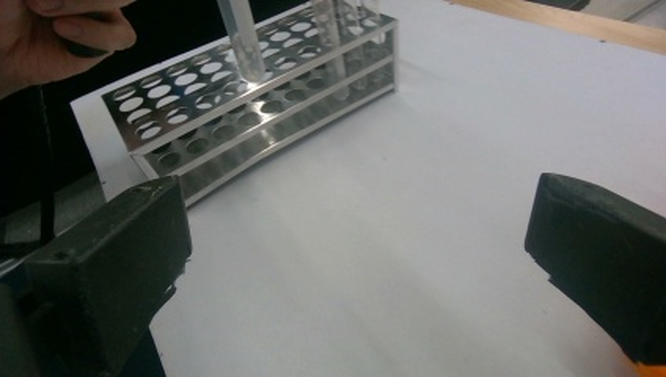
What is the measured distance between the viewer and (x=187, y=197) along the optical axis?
10.84 inches

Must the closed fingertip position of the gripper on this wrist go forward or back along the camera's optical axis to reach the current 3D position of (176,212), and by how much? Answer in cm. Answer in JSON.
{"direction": "back", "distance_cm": 3.4}

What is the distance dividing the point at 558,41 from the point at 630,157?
0.185m

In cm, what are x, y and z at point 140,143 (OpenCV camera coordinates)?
(-13.1, -3.0, 23.1)

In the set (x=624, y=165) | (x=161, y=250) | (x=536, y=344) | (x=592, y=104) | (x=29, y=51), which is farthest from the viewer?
(x=592, y=104)

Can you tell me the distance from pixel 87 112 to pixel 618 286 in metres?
0.522

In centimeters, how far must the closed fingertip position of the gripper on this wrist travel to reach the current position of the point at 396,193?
15.5

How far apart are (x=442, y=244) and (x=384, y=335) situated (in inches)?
2.84

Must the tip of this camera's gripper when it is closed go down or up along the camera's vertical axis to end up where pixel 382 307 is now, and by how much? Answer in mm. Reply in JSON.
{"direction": "down", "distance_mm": 65}

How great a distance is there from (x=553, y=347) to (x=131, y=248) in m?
0.203

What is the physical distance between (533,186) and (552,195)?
0.198m

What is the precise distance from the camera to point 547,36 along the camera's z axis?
15.04 inches

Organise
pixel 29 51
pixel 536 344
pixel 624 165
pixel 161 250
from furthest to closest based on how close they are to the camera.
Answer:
pixel 624 165 → pixel 29 51 → pixel 536 344 → pixel 161 250

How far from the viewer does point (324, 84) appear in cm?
30.0

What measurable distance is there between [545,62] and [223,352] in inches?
15.51

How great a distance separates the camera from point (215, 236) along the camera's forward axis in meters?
0.260

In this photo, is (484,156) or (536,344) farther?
(484,156)

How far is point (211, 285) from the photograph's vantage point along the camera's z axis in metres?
0.232

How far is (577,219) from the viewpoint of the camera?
0.070 metres

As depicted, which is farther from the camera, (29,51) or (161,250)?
(29,51)

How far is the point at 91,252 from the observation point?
0.056 meters

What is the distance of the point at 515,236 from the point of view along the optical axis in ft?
0.731

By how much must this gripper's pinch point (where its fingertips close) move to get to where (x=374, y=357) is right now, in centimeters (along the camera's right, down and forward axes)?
(1.4, 8.6, 7.3)

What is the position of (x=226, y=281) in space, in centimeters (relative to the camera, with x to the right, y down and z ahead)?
(-7.2, 6.4, 23.2)

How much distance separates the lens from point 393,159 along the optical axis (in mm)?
288

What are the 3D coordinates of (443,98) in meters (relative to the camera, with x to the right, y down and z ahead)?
(0.109, -0.088, 0.334)

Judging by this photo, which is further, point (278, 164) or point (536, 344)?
point (278, 164)
